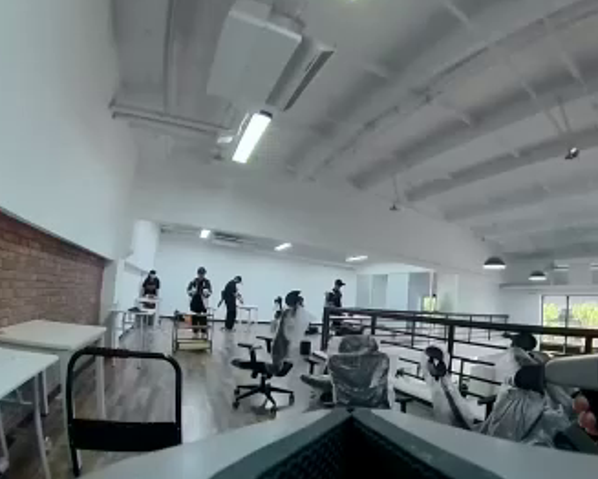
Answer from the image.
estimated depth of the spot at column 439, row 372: 4.9 ft
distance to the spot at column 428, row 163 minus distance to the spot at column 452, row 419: 10.3 ft
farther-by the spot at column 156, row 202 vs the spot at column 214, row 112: 2.4 ft
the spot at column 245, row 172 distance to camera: 15.8 ft
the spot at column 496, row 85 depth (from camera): 8.2 ft
